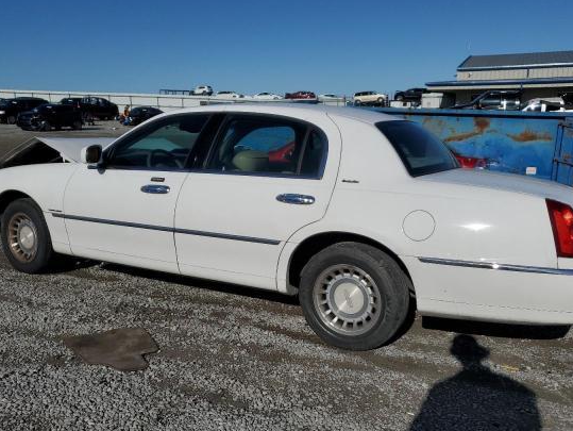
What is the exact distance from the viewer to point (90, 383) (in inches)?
134

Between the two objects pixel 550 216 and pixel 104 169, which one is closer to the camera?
pixel 550 216

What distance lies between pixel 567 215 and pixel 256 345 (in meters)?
2.15

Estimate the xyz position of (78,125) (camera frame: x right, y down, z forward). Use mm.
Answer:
(-11985, -5194, 33595)

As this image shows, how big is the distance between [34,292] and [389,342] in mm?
3077

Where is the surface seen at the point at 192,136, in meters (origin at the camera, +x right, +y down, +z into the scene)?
(-0.75, -0.63, 4.65)

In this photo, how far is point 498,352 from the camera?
3976mm

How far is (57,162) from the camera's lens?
5829mm

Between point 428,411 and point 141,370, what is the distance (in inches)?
68.4

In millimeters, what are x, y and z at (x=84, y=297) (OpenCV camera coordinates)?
(-1719, 697, 4943)

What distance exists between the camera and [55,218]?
5.15m

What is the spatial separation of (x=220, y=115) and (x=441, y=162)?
1.73m

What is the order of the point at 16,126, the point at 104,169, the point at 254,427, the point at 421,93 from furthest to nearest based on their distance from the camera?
the point at 421,93, the point at 16,126, the point at 104,169, the point at 254,427

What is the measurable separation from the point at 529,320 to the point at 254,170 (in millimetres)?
2100

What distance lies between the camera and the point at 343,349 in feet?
13.0

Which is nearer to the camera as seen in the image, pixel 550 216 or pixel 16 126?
pixel 550 216

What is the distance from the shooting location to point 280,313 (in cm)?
467

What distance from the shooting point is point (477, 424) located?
3047mm

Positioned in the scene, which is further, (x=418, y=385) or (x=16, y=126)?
(x=16, y=126)

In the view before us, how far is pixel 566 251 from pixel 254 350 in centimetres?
205

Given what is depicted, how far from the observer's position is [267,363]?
3.75 m

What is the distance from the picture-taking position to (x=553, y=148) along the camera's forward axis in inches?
321

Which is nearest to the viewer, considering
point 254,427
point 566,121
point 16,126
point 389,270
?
point 254,427
